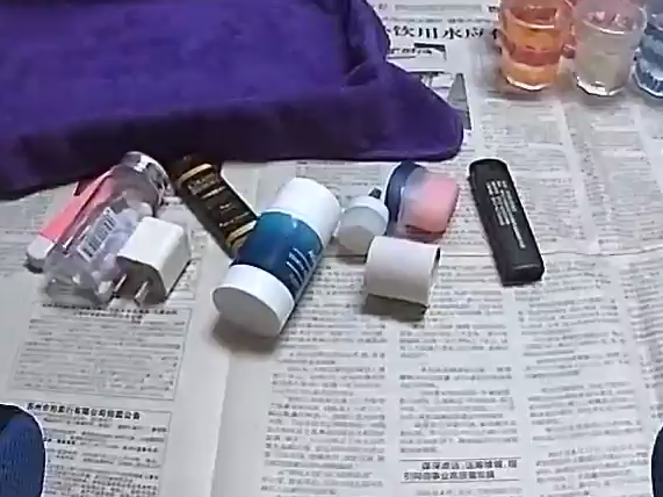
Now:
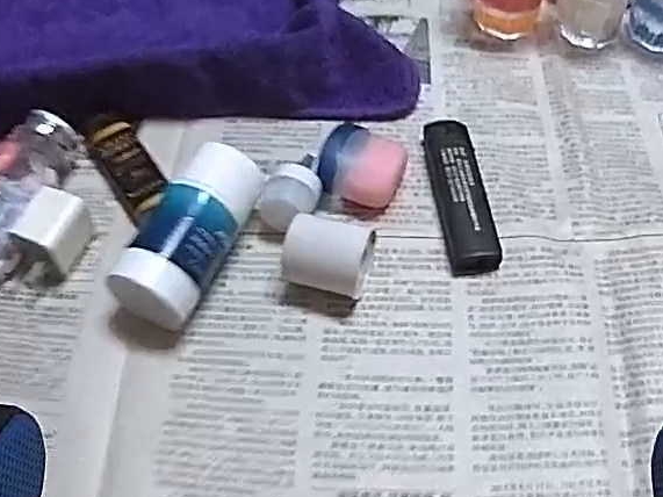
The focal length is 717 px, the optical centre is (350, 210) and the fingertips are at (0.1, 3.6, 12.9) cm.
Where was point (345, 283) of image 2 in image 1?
[419, 293]
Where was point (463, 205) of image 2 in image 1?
[509, 227]
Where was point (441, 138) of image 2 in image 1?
[486, 174]
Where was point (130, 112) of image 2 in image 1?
[211, 154]
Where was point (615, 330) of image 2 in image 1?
[641, 326]
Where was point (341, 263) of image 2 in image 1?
[416, 276]
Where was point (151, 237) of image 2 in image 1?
[252, 257]
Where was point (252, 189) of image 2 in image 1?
[332, 218]
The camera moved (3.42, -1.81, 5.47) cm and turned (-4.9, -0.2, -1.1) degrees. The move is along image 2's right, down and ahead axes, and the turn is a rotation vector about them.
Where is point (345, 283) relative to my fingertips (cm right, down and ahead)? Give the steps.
In image 1: (419, 293)
Lens distortion: small
Corrected for the turn = (419, 293) rotated by (4.9, 0.2, 1.1) degrees = (420, 233)
Parallax in x = 420 - 345 = 75 px
Pixels from centre = 420 - 350 = 70 px
Depth = (focal length * move right - pixels from centre * move ahead) / parallax = (717 * 3.42 - 70 * 5.47) / 75 = (2452.14 - 382.9) / 75 = 2069.24 / 75 = 27.6 cm
Right of the camera = (x - centre x) * depth / focal length = (345 - 350) * 27.6 / 717 = -0.2 cm
Down from the camera = (y - centre y) * depth / focal length = (283 - 210) * 27.6 / 717 = 2.8 cm
Offset = (right, down, depth) - fingertips = (-0.2, 2.8, 27.6) - (0.1, 3.6, 12.9) = (-0.3, -0.8, 14.7) cm
Between the fingers? no
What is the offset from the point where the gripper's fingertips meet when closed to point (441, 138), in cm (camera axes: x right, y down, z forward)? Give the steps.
In image 1: (486, 174)
Lens distortion: small
Corrected for the turn = (486, 174) rotated by (4.9, 0.2, 1.1) degrees = (491, 115)
Parallax in x = 491 - 441 = 50 px
Pixels from centre = 491 - 350 = 141 px
Depth = (focal length * move right - pixels from centre * move ahead) / parallax = (717 * 3.42 - 141 * 5.47) / 50 = (2452.14 - 771.27) / 50 = 1680.87 / 50 = 33.6 cm
Right of the camera = (x - centre x) * depth / focal length = (441 - 350) * 33.6 / 717 = 4.3 cm
Down from the camera = (y - centre y) * depth / focal length = (138 - 210) * 33.6 / 717 = -3.4 cm
Offset = (right, down, depth) - fingertips = (4.3, -3.4, 33.6) - (0.1, 3.6, 12.9) = (4.2, -7.0, 20.7) cm
Between the fingers? no
